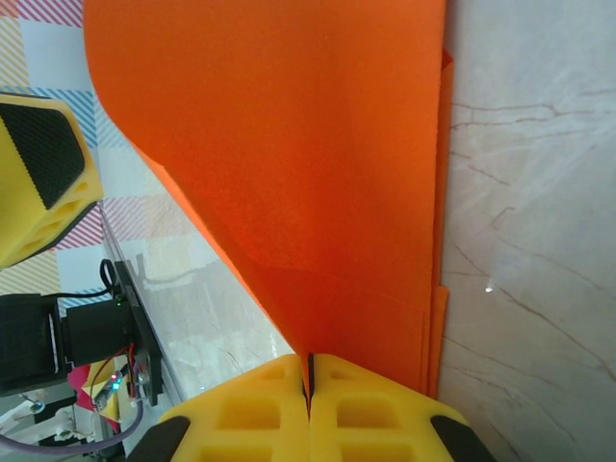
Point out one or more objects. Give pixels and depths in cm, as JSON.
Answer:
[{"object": "orange paper", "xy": [289, 143], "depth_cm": 7.8}]

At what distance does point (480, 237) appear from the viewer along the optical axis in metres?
0.066

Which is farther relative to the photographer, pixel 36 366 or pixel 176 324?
pixel 36 366

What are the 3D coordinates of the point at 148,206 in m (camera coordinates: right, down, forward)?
(-0.123, -0.021, 0.300)

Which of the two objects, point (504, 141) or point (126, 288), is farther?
point (126, 288)

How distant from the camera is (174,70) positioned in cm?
7.2

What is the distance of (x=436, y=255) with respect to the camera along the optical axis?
7.4cm

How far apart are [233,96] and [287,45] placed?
15 millimetres

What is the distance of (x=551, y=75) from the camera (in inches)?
2.12

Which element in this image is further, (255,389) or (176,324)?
(176,324)

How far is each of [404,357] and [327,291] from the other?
0.069 feet

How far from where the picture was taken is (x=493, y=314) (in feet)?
0.216

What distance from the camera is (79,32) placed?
535mm

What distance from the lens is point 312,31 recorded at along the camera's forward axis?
75 millimetres

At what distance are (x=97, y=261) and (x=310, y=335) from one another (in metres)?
0.702

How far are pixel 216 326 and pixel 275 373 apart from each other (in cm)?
12.4

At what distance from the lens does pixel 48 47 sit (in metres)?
0.525

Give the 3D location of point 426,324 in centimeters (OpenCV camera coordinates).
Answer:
(2.5, 1.9, 7.6)
